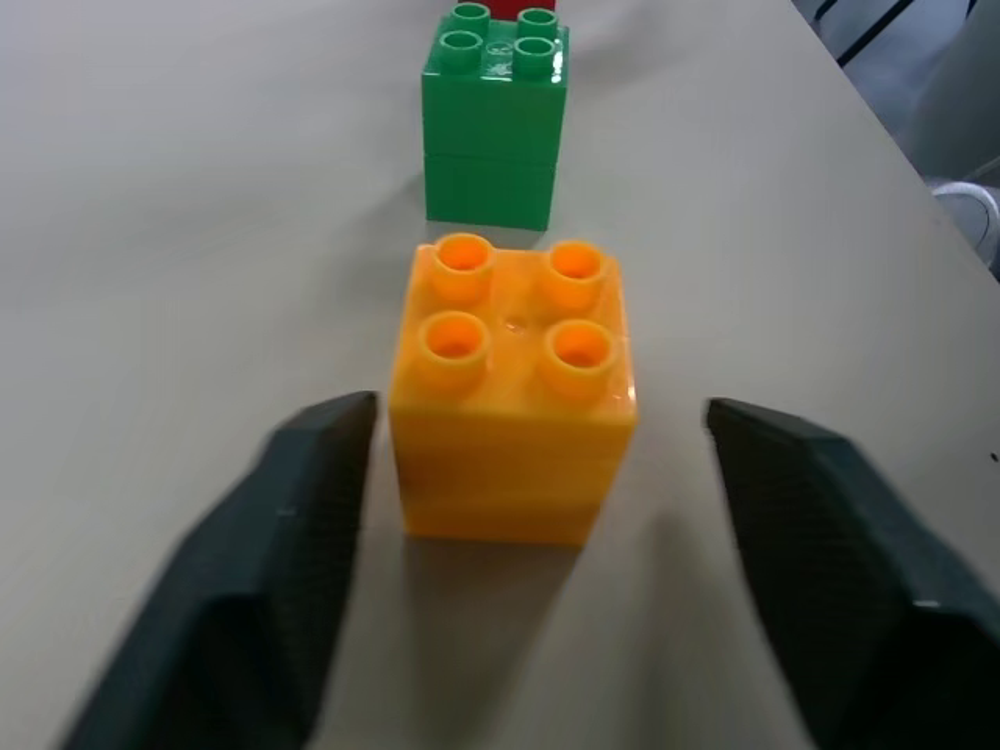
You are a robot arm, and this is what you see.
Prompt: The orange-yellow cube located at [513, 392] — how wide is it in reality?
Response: About 32 mm

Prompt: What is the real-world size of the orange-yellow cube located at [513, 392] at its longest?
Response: About 47 mm

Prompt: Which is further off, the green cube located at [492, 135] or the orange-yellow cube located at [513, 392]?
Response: The green cube

